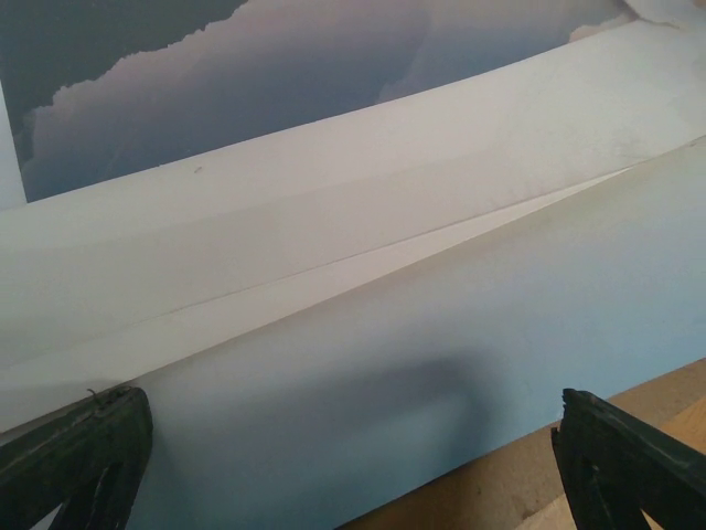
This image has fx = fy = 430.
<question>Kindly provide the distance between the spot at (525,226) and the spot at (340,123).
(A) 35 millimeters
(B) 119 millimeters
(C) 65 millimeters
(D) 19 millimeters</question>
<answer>(C)</answer>
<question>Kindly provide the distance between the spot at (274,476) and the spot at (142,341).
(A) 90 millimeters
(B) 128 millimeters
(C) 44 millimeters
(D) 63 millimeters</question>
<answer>(C)</answer>
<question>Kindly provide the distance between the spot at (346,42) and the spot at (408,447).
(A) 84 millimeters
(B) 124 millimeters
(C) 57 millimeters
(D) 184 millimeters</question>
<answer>(B)</answer>
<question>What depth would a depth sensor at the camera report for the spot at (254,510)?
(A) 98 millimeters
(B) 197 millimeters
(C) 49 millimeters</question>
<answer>(A)</answer>
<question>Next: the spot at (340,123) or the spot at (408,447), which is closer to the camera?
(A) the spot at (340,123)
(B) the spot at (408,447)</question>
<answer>(B)</answer>
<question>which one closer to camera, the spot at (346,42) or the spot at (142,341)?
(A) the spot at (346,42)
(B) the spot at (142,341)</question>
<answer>(B)</answer>
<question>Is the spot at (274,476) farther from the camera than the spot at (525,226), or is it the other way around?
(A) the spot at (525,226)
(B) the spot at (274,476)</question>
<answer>(A)</answer>
